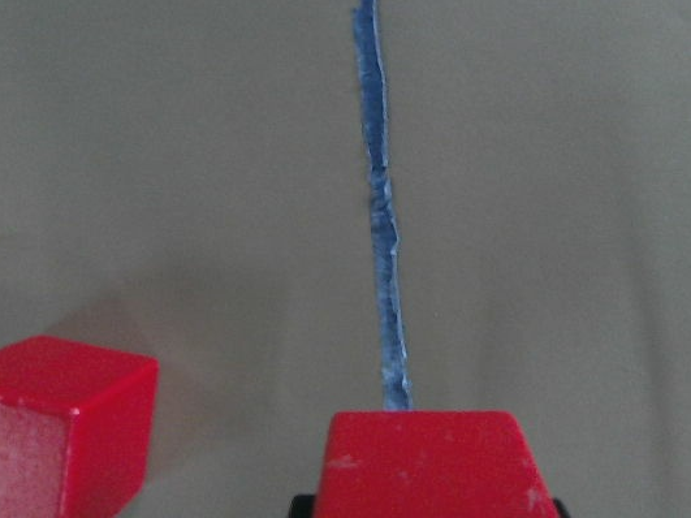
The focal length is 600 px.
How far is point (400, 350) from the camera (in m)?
0.206
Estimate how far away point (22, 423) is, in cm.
16.8
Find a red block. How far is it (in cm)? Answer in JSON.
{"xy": [394, 465], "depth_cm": 12.7}
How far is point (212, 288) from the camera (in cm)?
21.4
